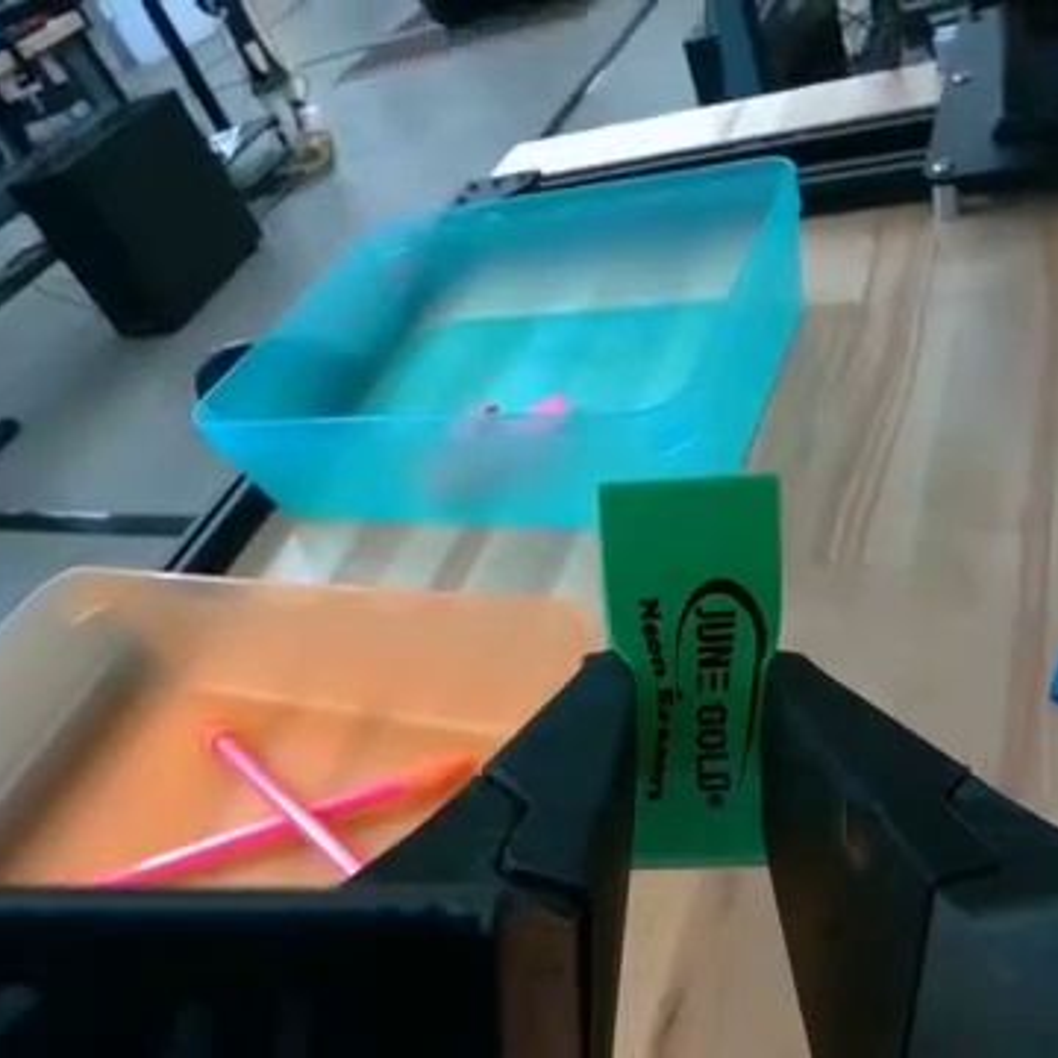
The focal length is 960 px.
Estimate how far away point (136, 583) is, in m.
0.364
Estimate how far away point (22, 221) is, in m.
3.665
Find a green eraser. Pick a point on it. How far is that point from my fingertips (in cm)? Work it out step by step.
Where the fingertips would meet: at (706, 703), depth ≈ 11.0 cm
Green eraser: at (695, 706), depth ≈ 10.3 cm
Forward = object depth - fingertip depth = 10.3 - 11.0 = -0.7 cm
Right of the fingertips ≈ -0.2 cm
Down from the fingertips ≈ -0.1 cm
Straight-line distance = √(forward² + right² + down²) = √((-0.7)² + (-0.2)² + (-0.1)²) = 0.7 cm
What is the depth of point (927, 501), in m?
0.343
